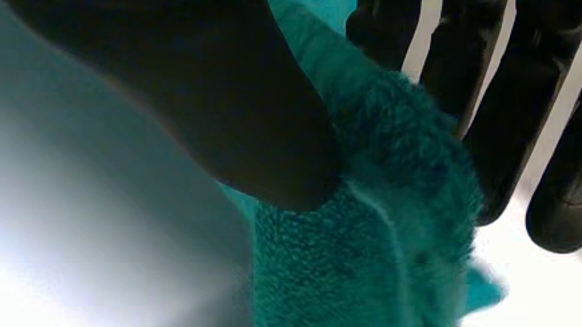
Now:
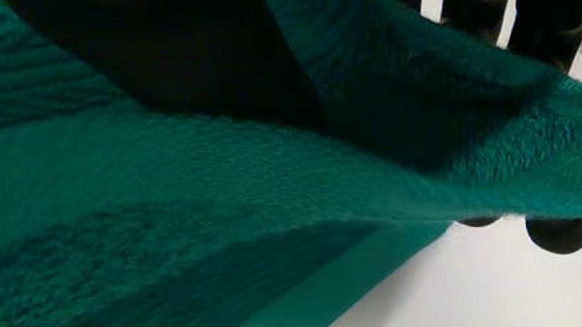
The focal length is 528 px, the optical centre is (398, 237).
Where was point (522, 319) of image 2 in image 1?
out of view
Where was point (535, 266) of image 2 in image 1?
out of view
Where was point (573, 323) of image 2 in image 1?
out of view
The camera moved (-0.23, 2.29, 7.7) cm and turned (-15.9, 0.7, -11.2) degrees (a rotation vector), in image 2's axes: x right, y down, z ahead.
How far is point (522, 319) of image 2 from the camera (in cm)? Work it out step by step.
Match in image 1: out of view, so can't triangulate
Estimated depth: about 25.7 cm
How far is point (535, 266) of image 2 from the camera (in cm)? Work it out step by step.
Match in image 1: out of view, so can't triangulate
Estimated depth: about 28.8 cm
